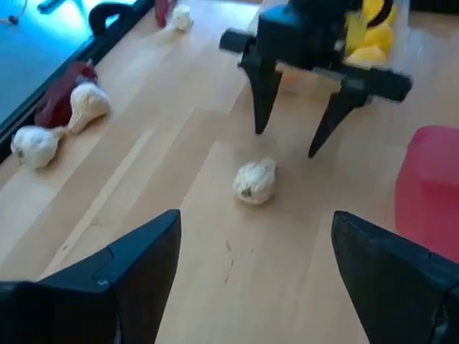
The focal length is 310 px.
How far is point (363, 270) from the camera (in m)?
0.08
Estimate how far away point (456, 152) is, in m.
0.28
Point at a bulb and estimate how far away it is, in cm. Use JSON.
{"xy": [254, 180], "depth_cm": 29.5}
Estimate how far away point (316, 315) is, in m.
0.26
